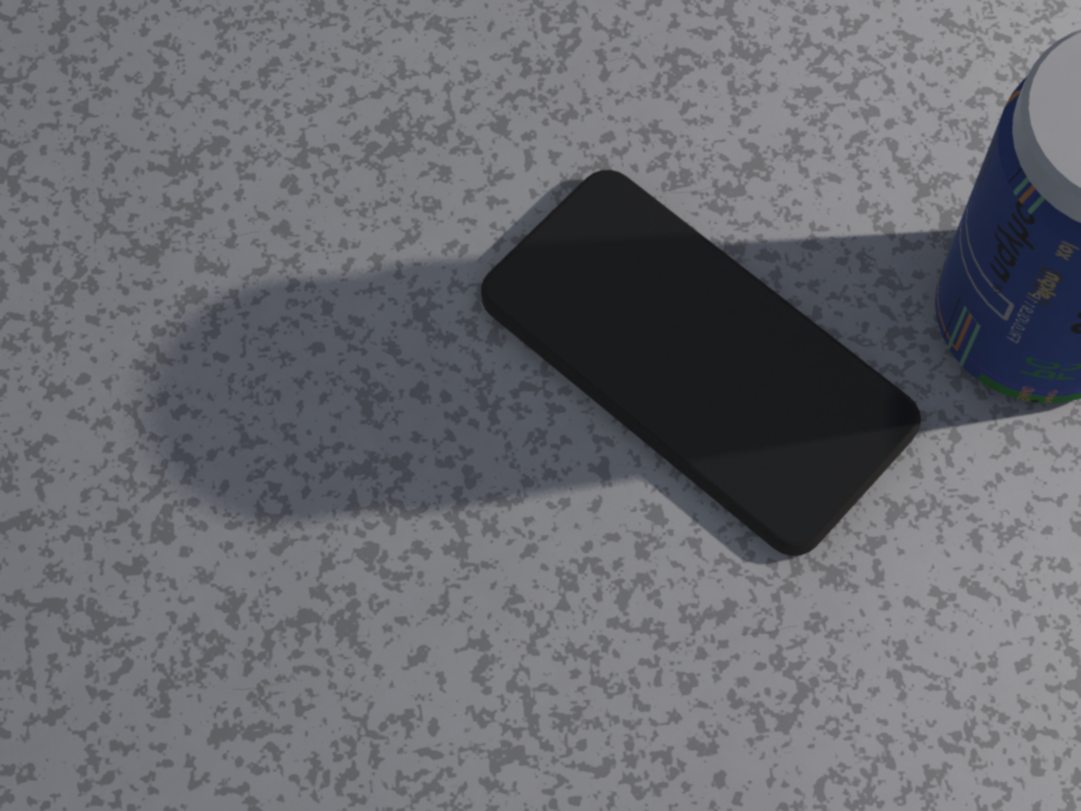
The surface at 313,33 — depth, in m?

0.77 metres

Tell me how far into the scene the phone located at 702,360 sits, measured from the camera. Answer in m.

0.71 metres

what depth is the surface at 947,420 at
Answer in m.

0.71 metres

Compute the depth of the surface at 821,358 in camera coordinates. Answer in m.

0.71 metres

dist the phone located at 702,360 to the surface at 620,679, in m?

0.11 metres

